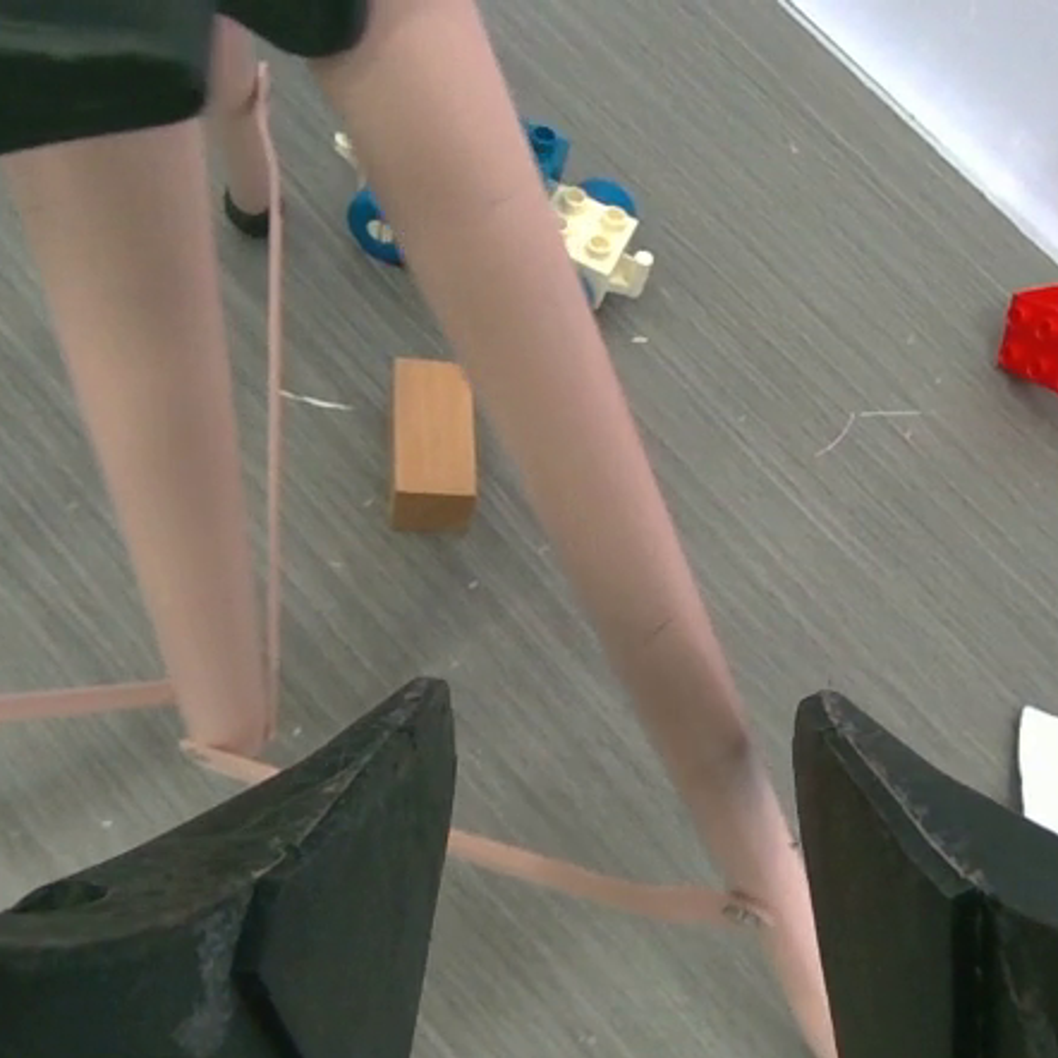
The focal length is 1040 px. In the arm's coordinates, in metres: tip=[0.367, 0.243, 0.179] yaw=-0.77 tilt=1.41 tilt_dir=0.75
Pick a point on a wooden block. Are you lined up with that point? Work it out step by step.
Wooden block: pixel (432, 441)
Going straight down, the gripper lands at: (456, 936)
Offset right in the image ≈ -0.025 m
Offset up in the image ≈ 0.140 m
Image right, in the arm's axes = (cos(yaw), sin(yaw)) = (cos(-0.77), sin(-0.77)) = (0.718, -0.696)
Image up, in the arm's axes = (-sin(yaw), cos(yaw)) = (0.696, 0.718)
Move = offset right × image right + offset up × image up = -0.025 × (0.718, -0.696) + 0.140 × (0.696, 0.718) = (0.079, 0.118) m
Goal = tip + move = (0.367, 0.243) + (0.079, 0.118) = (0.446, 0.361) m
Length of the move = √(0.079² + 0.118²) = 0.142 m
Lined up (within 0.02 m)? 0.142 ≥ 0.02, so no
